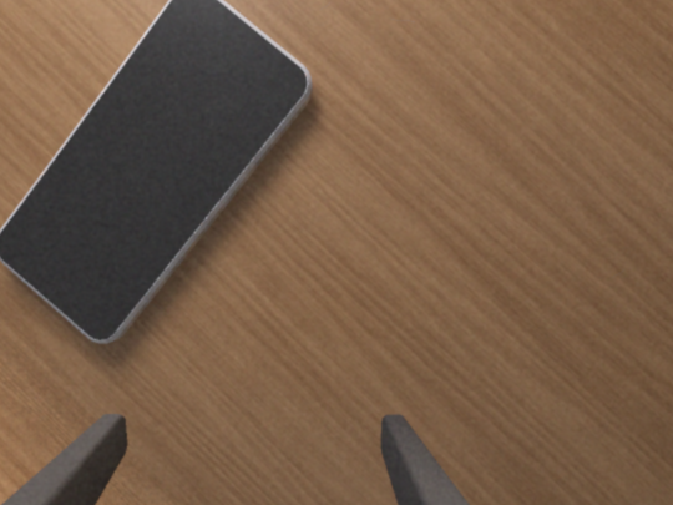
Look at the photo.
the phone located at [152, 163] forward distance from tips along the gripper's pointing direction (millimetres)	99
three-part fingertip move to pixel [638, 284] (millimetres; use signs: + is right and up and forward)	160, 24, 77
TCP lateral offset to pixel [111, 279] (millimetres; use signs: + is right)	-73
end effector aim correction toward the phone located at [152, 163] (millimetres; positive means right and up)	-53, 76
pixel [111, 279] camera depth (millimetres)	204
